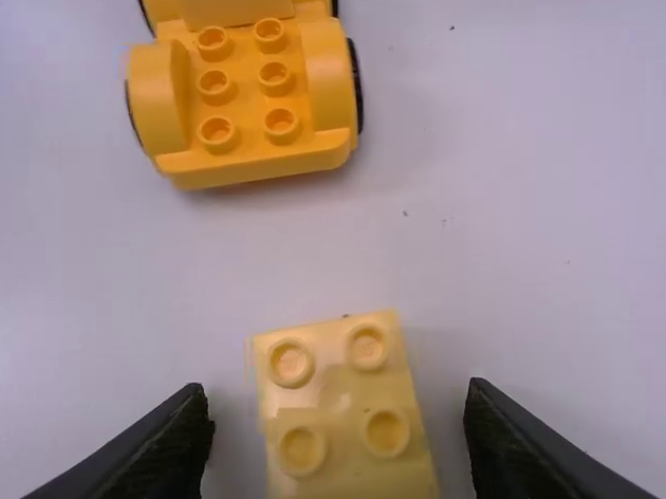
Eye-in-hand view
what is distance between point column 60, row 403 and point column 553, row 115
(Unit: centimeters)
16.2
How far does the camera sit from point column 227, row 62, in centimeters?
11.5
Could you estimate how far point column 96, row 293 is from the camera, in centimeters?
11.4
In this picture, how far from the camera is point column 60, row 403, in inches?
4.1
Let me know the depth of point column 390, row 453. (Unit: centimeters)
7.5
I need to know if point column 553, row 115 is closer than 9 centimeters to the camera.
No
